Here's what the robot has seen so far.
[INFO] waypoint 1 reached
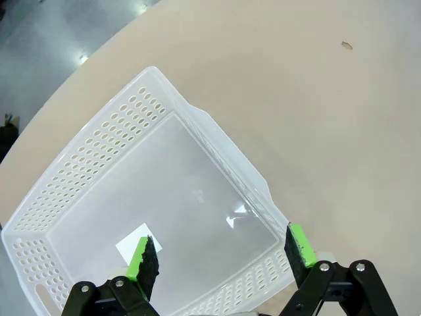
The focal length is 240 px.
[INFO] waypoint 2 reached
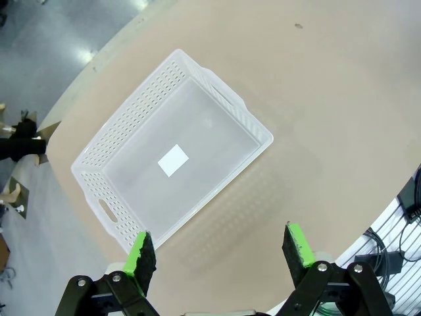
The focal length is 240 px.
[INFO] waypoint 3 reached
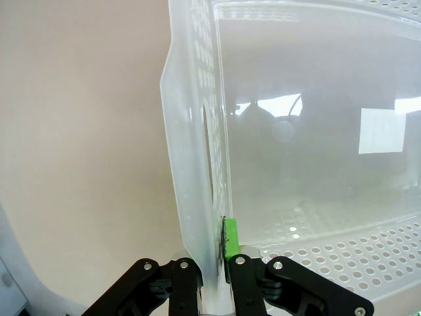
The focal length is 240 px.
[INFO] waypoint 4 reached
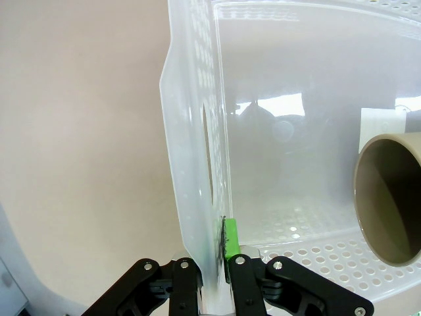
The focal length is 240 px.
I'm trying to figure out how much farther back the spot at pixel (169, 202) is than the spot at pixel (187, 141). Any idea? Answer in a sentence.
From the viewpoint, the spot at pixel (169, 202) is farther than the spot at pixel (187, 141) by approximately 5.3 inches.
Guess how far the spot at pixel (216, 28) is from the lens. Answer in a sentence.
Measured from the camera, the spot at pixel (216, 28) is 6.3 inches away.
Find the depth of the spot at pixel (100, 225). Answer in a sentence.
The z-distance from the camera to the spot at pixel (100, 225) is 10.1 inches.
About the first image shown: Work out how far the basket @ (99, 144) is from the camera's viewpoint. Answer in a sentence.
Relative to the camera, the basket @ (99, 144) sits at a depth of 9.0 inches.
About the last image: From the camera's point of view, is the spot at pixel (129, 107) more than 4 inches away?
Yes
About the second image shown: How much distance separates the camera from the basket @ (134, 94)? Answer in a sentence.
The z-distance from the camera to the basket @ (134, 94) is 14.2 inches.
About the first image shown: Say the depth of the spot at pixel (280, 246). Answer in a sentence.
The spot at pixel (280, 246) appears at a camera distance of 8.8 inches.
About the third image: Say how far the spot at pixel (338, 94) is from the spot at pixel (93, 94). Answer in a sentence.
A string stretched from the spot at pixel (338, 94) to the spot at pixel (93, 94) would measure 8.4 inches.
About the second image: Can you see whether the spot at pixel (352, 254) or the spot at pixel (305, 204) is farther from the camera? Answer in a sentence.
As for the spot at pixel (352, 254) and the spot at pixel (305, 204), the farther away is the spot at pixel (352, 254).
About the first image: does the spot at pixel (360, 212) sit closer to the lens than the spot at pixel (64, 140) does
Yes
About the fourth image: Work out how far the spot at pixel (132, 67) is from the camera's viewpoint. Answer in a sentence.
The spot at pixel (132, 67) has a depth from the camera of 7.4 inches.
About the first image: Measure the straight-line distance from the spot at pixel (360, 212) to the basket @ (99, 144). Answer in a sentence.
The 3D distance between the spot at pixel (360, 212) and the basket @ (99, 144) comes to 11.2 inches.
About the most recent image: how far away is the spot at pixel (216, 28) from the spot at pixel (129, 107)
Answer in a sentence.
Between the spot at pixel (129, 107) and the spot at pixel (216, 28), the distance is 4.0 inches.
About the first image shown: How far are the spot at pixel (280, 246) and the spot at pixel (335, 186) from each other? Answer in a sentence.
The spot at pixel (280, 246) and the spot at pixel (335, 186) sit about 3.4 inches from each other.
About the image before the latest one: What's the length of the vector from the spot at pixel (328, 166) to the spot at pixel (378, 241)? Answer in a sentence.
The distance of the spot at pixel (328, 166) from the spot at pixel (378, 241) is about 3.4 inches.
